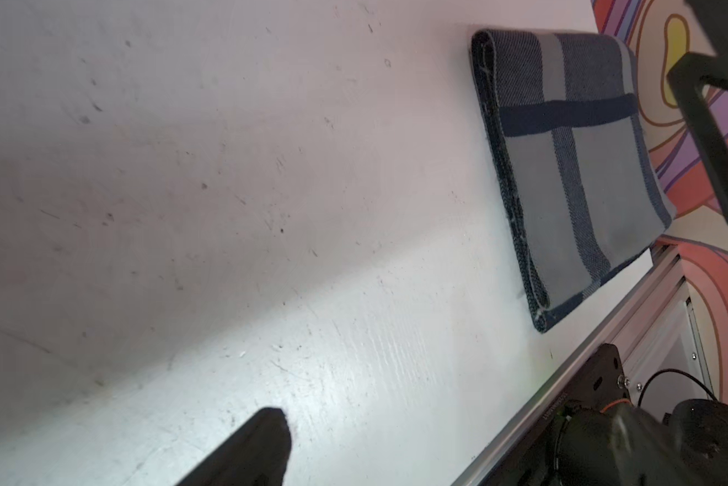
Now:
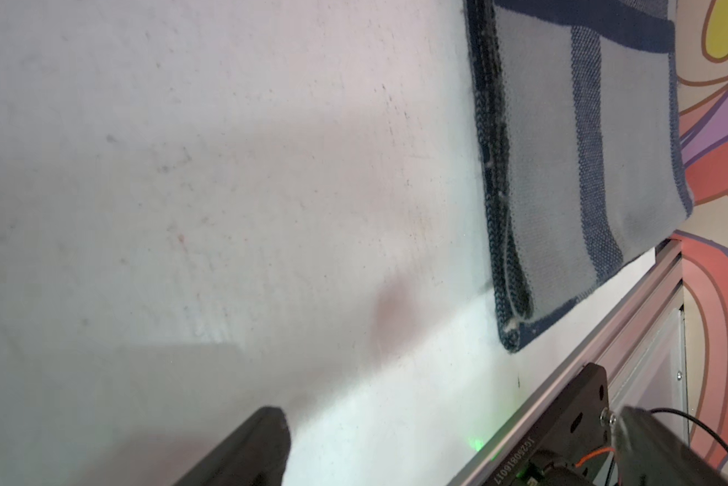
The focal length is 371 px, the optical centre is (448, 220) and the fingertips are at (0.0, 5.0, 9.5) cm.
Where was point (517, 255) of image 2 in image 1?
[536, 271]
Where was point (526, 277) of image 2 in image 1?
[543, 283]
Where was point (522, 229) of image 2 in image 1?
[537, 255]
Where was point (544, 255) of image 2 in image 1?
[551, 269]
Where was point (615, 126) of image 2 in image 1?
[592, 179]
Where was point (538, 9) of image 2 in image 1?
[529, 129]
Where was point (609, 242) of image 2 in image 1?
[599, 255]
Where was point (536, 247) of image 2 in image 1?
[546, 265]
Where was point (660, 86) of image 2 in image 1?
[627, 140]
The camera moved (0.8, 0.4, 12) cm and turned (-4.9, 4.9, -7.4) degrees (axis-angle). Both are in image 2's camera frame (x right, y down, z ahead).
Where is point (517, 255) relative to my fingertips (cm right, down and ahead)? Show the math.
Same point in image 1: (536, 271)
Lens distortion: small, but non-square pixels can throw off triangulation
Depth ≈ 16.0 cm
Right of the camera = (x − centre x) × depth ÷ focal length = (517 − 448) × 16.0 ÷ 371 = 3.0 cm
Down from the camera = (y − centre y) × depth ÷ focal length = (255 − 220) × 16.0 ÷ 371 = 1.5 cm
From the fingertips = (right, down, depth) − fingertips = (3.0, 1.5, 16.0) − (0.0, 5.0, 9.5) = (3.0, -3.5, 6.5) cm
Would the fingertips close on that exact spot? no
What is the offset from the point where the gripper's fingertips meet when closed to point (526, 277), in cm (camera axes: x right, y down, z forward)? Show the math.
Same point in image 1: (543, 283)
Lens distortion: small, but non-square pixels can throw off triangulation
Depth ≈ 15.8 cm
Right of the camera = (x − centre x) × depth ÷ focal length = (526 − 448) × 15.8 ÷ 371 = 3.3 cm
Down from the camera = (y − centre y) × depth ÷ focal length = (277 − 220) × 15.8 ÷ 371 = 2.4 cm
From the fingertips = (right, down, depth) − fingertips = (3.3, 2.4, 15.8) − (0.0, 5.0, 9.5) = (3.3, -2.6, 6.3) cm
Would the fingertips close on that exact spot? no
